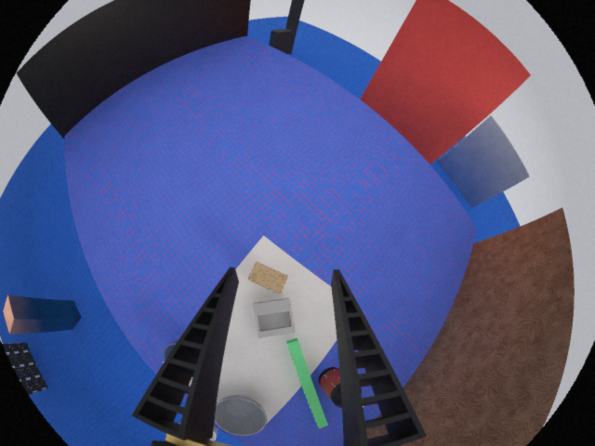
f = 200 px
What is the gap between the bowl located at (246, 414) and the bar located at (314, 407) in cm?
Approximately 9.5 cm
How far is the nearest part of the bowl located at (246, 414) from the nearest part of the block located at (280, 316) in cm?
Approximately 13.8 cm
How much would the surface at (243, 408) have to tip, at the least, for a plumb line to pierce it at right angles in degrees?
Approximately 0 degrees
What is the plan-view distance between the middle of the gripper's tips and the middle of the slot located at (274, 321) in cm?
Approximately 8.0 cm
